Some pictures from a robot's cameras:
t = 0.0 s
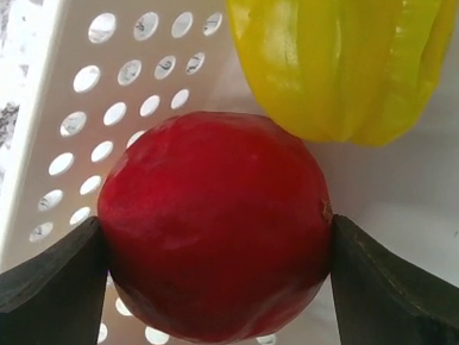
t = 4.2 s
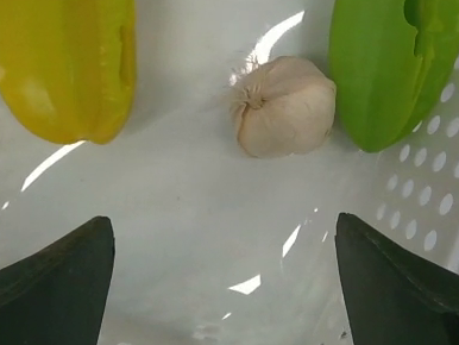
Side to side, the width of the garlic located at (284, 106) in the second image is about 1.8 inches.
